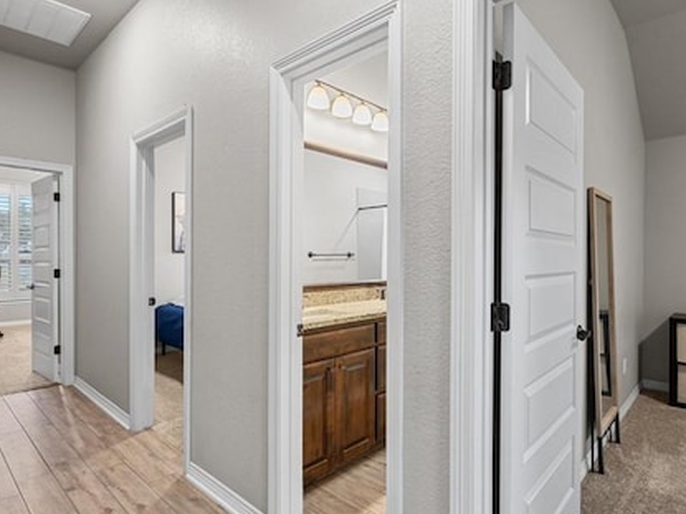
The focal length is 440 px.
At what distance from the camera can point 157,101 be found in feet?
9.80

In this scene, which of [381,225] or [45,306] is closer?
[381,225]

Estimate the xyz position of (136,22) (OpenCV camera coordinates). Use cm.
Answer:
(-137, -161, 329)

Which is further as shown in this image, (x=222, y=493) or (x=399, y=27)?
(x=222, y=493)

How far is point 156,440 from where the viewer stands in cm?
314

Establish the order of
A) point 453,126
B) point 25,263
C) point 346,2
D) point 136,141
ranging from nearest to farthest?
1. point 453,126
2. point 346,2
3. point 136,141
4. point 25,263

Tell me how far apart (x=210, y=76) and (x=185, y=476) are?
2.18 metres

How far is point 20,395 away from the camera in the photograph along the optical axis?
14.0ft

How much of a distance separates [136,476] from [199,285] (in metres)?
1.14

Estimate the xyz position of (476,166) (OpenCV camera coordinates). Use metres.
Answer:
(0.40, -0.26, 1.23)

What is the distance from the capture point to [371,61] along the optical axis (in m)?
3.37

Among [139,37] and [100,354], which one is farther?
[100,354]

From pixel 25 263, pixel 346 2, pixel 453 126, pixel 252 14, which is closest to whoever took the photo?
pixel 453 126

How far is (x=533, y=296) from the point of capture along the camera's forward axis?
1.40m

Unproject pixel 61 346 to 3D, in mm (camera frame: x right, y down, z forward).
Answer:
(-2482, 815, 4474)

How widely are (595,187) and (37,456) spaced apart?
380 centimetres

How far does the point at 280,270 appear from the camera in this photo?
1936 mm

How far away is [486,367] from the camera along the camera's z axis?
1.24 meters

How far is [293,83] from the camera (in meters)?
1.96

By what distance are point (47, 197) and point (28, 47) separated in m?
1.29

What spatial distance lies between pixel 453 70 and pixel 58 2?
3.25 m

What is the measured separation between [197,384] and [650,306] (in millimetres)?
3919

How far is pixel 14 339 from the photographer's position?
6.94 meters
